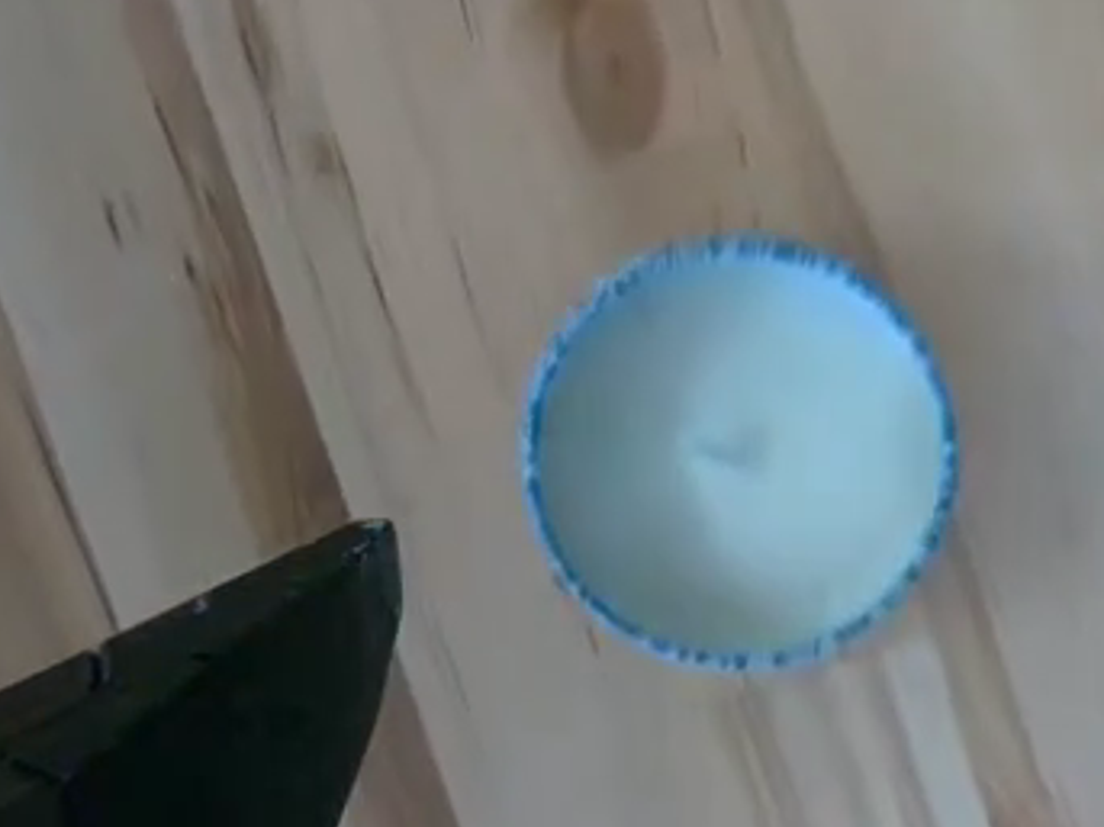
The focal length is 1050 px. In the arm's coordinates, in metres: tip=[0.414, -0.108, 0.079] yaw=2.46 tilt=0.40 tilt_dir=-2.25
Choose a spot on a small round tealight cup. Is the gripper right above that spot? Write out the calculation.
Small round tealight cup: pixel (735, 436)
Where the gripper would land: (755, 558)
Offset right in the image ~ -0.002 m
Offset up in the image ~ 0.017 m
Image right, in the arm's axes = (cos(yaw), sin(yaw)) = (cos(2.46), sin(2.46)) = (-0.777, 0.630)
Image up, in the arm's axes = (-sin(yaw), cos(yaw)) = (-0.630, -0.777)
Move = offset right * image right + offset up * image up = -0.002 * (-0.777, 0.630) + 0.017 * (-0.630, -0.777) = (-0.009, -0.014) m
Target = tip + move = (0.414, -0.108) + (-0.009, -0.014) = (0.405, -0.122) m
Length of the move = sqrt((-0.009)**2 + (-0.014)**2) = 0.017 m
Lined up (within 0.02 m)? 0.017 < 0.02, so yes
